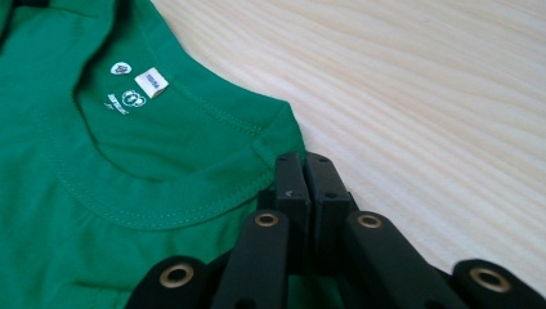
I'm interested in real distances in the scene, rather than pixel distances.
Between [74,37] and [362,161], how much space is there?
166 mm

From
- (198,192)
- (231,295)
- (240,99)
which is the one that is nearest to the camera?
(231,295)

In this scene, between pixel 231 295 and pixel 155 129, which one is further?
pixel 155 129

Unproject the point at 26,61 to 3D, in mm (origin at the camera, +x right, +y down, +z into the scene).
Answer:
(-126, -48, 142)

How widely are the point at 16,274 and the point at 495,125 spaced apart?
0.191m

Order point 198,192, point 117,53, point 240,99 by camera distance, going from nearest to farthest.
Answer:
1. point 198,192
2. point 240,99
3. point 117,53

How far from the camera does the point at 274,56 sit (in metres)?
0.152

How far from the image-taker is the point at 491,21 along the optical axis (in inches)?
6.48

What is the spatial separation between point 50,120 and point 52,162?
0.023 m

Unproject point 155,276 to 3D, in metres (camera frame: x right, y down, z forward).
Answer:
(-0.023, 0.024, 0.054)

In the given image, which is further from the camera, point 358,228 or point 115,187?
point 115,187

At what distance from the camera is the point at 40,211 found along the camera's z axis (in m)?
0.090

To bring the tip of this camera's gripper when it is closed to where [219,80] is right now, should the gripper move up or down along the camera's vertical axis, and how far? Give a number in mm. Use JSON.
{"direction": "up", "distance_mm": 39}

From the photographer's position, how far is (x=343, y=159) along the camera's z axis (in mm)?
121

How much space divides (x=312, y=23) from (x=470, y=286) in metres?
0.153

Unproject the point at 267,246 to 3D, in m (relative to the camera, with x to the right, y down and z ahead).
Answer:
(-0.001, 0.019, 0.059)

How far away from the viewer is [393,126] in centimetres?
12.9

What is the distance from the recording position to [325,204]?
0.232ft

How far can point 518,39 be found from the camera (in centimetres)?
15.7

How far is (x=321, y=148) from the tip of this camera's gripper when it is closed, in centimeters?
1.9

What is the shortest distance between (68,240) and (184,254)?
3.7cm

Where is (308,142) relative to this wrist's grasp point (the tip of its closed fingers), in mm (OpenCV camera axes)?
(7, -12, 11)

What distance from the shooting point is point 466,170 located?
0.118 metres

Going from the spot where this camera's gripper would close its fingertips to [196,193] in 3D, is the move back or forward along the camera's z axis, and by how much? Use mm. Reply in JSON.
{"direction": "back", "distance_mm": 21}

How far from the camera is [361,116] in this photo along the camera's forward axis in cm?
13.2

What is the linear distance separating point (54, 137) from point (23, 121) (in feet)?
0.066

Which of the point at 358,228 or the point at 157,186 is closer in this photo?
the point at 358,228
